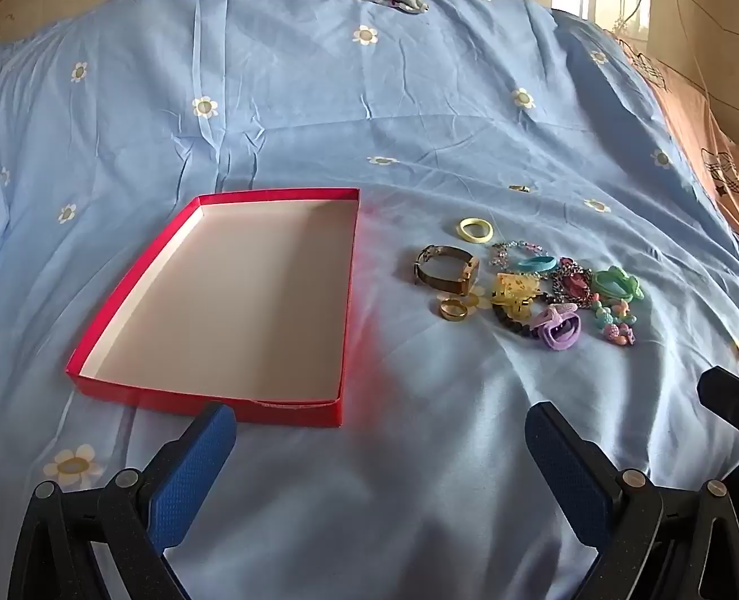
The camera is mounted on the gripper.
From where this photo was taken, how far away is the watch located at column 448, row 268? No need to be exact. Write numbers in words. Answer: Twelve inches
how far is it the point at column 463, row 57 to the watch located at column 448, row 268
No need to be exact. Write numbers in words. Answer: Twenty inches
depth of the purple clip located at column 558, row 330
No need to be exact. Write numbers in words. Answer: Nine inches
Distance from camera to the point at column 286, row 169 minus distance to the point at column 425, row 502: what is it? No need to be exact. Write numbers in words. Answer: Thirteen inches
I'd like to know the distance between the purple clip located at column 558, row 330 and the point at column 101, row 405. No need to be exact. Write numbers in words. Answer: Fourteen inches
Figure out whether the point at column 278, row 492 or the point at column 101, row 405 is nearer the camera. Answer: The point at column 278, row 492
